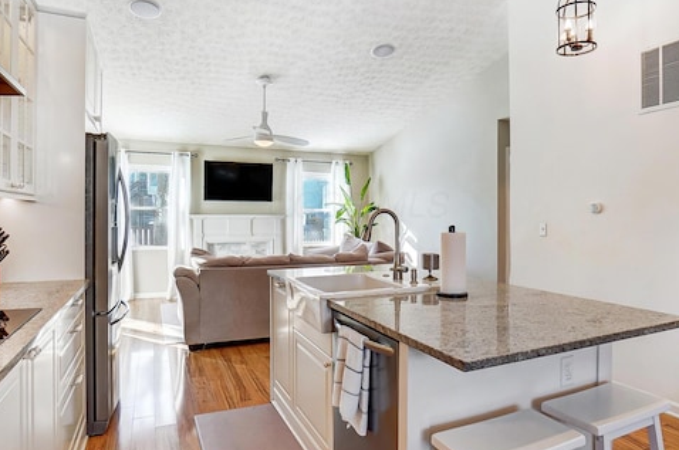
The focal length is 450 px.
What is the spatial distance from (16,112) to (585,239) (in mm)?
3578

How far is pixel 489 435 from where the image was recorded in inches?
54.1

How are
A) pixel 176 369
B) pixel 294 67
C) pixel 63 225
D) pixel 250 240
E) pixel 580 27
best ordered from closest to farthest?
pixel 63 225, pixel 580 27, pixel 176 369, pixel 294 67, pixel 250 240

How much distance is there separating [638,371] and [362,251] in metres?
2.84

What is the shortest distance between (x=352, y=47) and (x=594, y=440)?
3.96m

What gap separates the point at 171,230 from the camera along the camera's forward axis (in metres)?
6.81

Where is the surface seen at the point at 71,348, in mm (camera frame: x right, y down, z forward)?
(-1225, 564, 2129)

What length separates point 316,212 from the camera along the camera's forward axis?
26.2 feet

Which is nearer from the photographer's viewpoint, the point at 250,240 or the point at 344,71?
the point at 344,71

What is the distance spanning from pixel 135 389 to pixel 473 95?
469 centimetres

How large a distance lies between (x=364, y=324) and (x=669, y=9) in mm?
2769

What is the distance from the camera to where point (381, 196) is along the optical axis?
781 centimetres

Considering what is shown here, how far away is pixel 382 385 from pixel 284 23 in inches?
132

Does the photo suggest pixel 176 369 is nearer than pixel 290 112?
Yes

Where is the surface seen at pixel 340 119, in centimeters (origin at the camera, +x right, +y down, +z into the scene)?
(2, -152, 637)

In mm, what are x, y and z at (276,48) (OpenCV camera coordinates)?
(-615, -1732, 4322)

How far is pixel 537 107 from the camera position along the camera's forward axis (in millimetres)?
3596

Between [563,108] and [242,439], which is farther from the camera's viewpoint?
[563,108]

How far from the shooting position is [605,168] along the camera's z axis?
3.07 m

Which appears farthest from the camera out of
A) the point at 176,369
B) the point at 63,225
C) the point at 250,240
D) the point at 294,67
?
the point at 250,240

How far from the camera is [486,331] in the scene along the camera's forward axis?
4.64 feet

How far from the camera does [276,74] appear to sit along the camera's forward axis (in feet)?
15.9

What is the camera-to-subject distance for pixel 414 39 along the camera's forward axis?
442 cm
